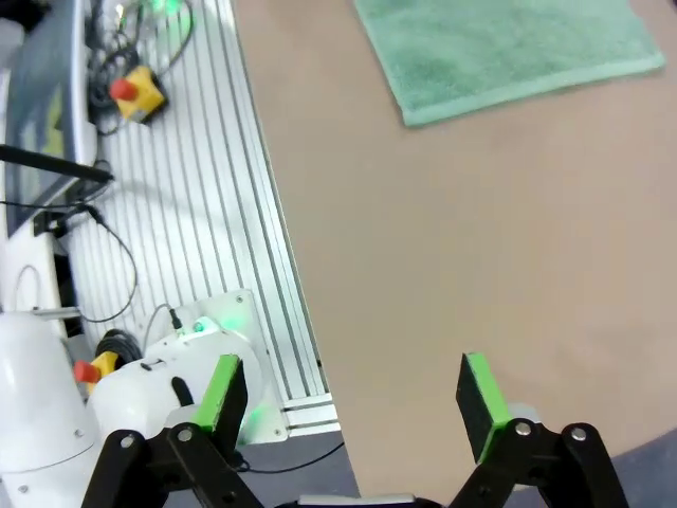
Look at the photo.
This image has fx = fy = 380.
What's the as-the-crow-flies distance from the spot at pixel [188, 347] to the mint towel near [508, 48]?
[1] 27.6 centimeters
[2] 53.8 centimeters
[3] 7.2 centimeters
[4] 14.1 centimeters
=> [2] 53.8 centimeters
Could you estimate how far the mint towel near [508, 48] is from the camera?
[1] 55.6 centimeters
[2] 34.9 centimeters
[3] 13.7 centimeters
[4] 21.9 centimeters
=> [2] 34.9 centimeters
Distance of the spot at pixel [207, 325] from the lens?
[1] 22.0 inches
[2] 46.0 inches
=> [1] 22.0 inches
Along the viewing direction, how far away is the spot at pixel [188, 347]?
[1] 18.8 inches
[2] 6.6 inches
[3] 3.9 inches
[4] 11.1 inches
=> [1] 18.8 inches
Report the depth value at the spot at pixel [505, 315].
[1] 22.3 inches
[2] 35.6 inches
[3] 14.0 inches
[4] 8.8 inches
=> [3] 14.0 inches
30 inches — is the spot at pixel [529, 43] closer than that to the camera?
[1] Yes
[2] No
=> [1] Yes
